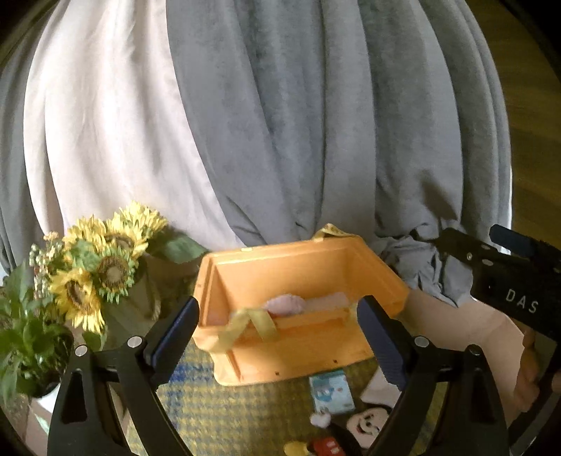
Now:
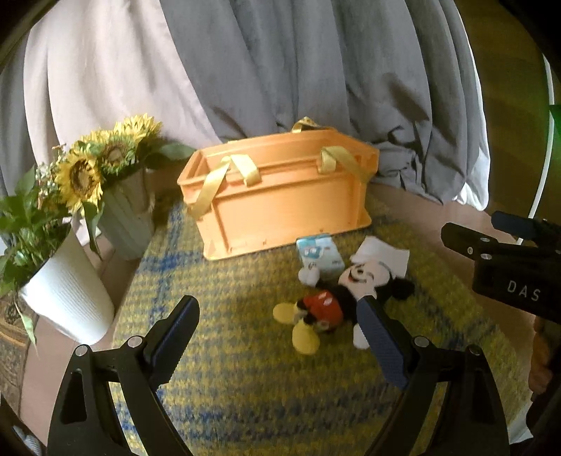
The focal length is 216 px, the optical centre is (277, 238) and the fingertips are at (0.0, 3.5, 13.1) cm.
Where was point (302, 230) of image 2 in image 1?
[316, 362]
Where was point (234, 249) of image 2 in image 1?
[245, 377]
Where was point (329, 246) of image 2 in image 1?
[341, 387]
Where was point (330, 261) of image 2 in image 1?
[341, 404]
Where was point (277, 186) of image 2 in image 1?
[296, 336]
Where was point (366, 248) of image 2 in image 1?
[377, 381]
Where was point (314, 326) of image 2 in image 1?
out of view
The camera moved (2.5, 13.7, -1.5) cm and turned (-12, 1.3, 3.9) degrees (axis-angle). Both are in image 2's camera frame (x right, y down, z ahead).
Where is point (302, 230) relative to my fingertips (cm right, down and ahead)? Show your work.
Match in image 1: (316, 362)
Lens distortion: too large to triangulate
Depth ≈ 34.4 cm
Right of the camera = (x − centre x) × depth ÷ focal length = (302 − 277) × 34.4 ÷ 216 = 4.0 cm
Down from the camera = (y − centre y) × depth ÷ focal length = (230 − 238) × 34.4 ÷ 216 = -1.3 cm
Offset = (right, down, depth) − fingertips = (4.0, -1.3, 34.4) − (0.0, 3.5, 13.1) = (4.0, -4.8, 21.3) cm
Between the fingers? no
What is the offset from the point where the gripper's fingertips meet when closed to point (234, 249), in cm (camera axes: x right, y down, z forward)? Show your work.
Match in image 1: (245, 377)
Lens distortion: too large to triangulate
Depth ≈ 33.3 cm
Right of the camera ≈ -6.9 cm
Down from the camera ≈ 1.7 cm
Offset = (right, down, depth) − fingertips = (-6.9, 1.7, 33.3) − (0.0, 3.5, 13.1) = (-6.9, -1.8, 20.2) cm
Between the fingers? no
